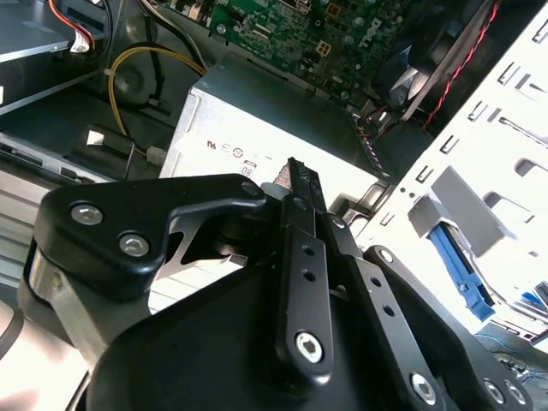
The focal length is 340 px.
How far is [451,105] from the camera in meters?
0.188

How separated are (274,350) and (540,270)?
54.4 centimetres

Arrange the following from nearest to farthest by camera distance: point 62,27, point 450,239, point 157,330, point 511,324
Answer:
point 157,330 → point 62,27 → point 511,324 → point 450,239

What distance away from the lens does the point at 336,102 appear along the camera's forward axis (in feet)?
1.102

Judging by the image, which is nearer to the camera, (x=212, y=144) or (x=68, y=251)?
(x=68, y=251)

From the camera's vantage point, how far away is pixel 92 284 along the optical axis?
0.070 metres

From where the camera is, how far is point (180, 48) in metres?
0.318

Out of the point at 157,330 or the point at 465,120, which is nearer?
the point at 157,330

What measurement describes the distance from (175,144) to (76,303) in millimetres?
159

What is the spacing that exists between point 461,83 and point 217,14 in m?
0.216

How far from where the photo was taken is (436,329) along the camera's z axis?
0.295ft

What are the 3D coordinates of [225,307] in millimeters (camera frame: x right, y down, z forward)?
(-10, 22, 72)

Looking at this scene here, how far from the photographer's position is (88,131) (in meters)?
0.214

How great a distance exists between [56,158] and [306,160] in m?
0.159

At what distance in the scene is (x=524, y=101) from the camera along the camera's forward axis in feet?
1.098

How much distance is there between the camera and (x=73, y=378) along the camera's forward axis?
0.427 m

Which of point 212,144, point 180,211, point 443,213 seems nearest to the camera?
point 180,211

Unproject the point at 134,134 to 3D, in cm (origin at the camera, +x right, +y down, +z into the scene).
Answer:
(-13.3, -6.6, 32.3)

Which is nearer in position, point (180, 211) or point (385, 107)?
point (180, 211)

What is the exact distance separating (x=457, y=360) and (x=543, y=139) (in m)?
0.382

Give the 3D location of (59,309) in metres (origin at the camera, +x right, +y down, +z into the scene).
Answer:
(-0.047, 0.023, 0.074)

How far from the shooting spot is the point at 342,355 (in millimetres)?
72

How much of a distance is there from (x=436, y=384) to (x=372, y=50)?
11.95 inches
